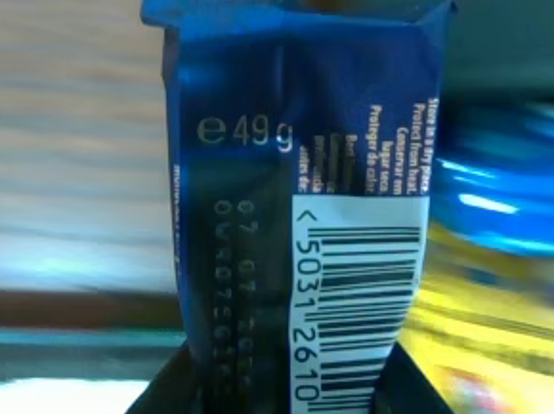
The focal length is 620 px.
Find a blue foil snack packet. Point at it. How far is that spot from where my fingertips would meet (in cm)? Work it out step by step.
Where the fingertips would meet: at (278, 365), depth ≈ 9.5 cm
Blue foil snack packet: at (304, 86), depth ≈ 6.5 cm
Forward = object depth - fingertip depth = 6.5 - 9.5 = -3.0 cm
Right of the fingertips ≈ 0.3 cm
Down from the fingertips ≈ -4.0 cm
Distance = sqrt(forward^2 + right^2 + down^2) = sqrt((-3.0)^2 + 0.3^2 + (-4.0)^2) = 5.0 cm
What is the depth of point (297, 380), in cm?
6.9
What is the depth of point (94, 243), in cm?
19.6
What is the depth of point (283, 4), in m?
0.068
